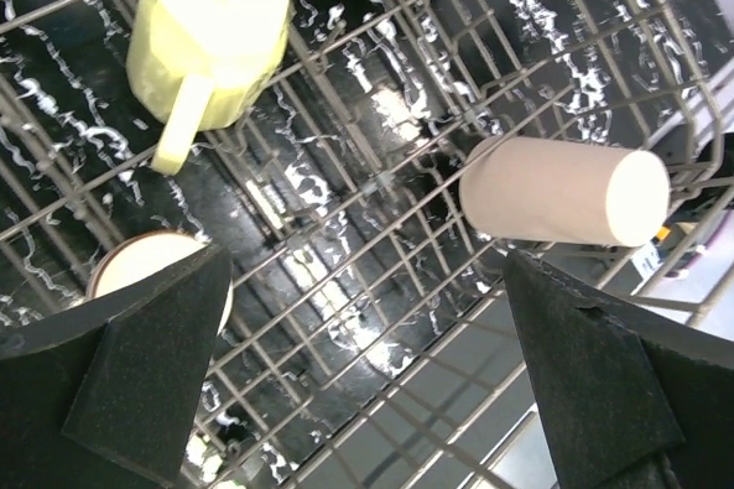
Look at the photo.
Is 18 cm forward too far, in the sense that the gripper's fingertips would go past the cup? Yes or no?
yes
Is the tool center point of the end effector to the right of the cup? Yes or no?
yes
